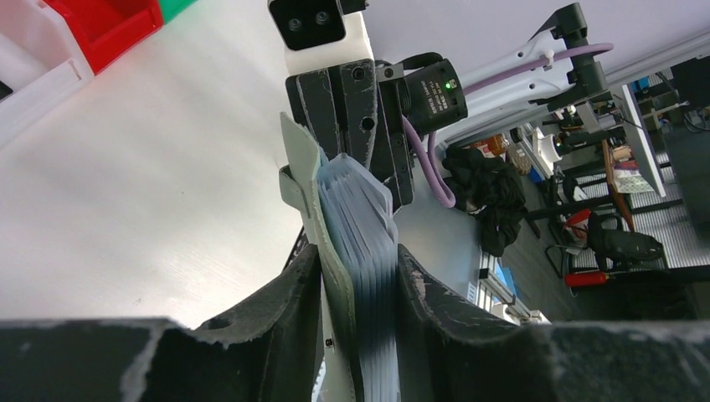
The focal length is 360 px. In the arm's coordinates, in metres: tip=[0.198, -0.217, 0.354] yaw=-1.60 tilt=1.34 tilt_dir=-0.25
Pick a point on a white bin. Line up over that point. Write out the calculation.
White bin: at (45, 71)
Spot straight below the gripper: (139, 307)
Offset right in the image ~ -0.134 m
Offset up in the image ~ 0.230 m
Image right, in the arm's axes = (cos(yaw), sin(yaw)) = (cos(-1.60), sin(-1.60)) = (-0.029, -1.000)
Image up, in the arm's axes = (-sin(yaw), cos(yaw)) = (1.000, -0.029)
Move = offset right * image right + offset up * image up = -0.134 * (-0.029, -1.000) + 0.230 * (1.000, -0.029) = (0.234, 0.127) m
Target = tip + move = (0.198, -0.217) + (0.234, 0.127) = (0.432, -0.090) m
Length of the move = sqrt(0.234**2 + 0.127**2) = 0.266 m
Already lined up (within 0.02 m)? 0.266 >= 0.02, so no
